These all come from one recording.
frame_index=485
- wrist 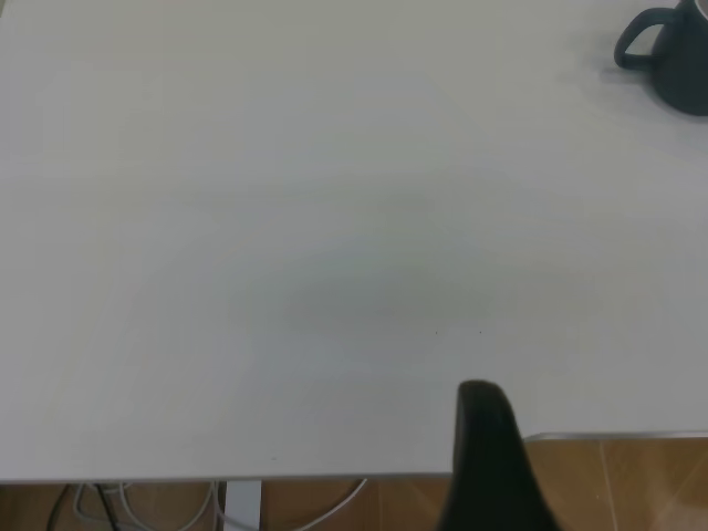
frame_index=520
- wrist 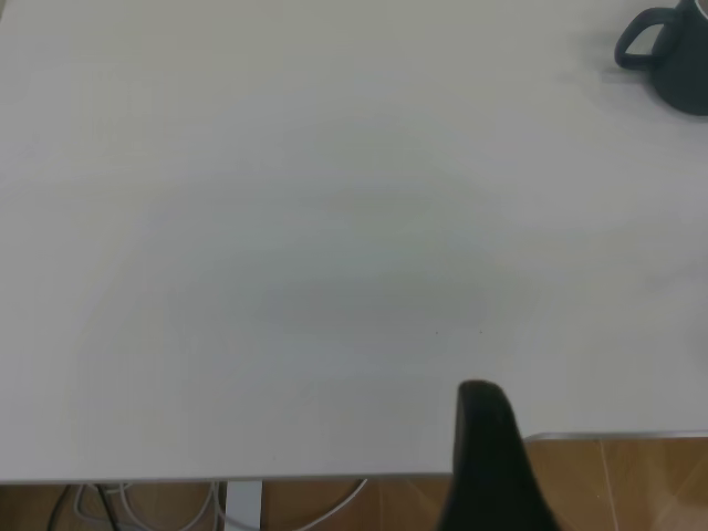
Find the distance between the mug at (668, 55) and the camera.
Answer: 548 mm
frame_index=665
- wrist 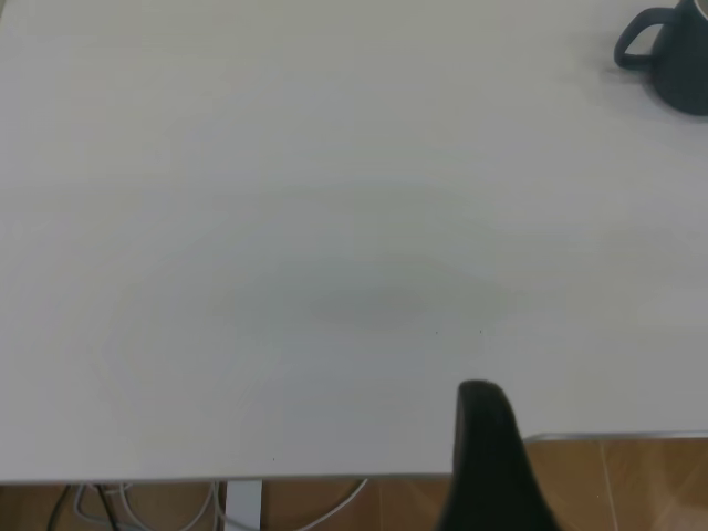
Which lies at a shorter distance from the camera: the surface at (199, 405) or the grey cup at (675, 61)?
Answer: The surface at (199, 405)
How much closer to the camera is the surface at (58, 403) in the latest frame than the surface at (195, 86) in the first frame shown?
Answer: 125 mm
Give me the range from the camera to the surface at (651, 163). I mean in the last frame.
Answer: 558 mm
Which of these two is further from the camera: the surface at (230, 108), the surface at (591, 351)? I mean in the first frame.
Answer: The surface at (230, 108)
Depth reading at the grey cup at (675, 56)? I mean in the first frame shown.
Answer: 540 mm
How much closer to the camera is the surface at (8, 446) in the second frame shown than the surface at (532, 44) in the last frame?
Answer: 160 mm
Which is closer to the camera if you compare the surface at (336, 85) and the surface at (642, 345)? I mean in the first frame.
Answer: The surface at (642, 345)
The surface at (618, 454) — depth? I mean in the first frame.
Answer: 547 mm
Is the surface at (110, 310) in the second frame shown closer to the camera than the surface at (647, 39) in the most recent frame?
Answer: Yes
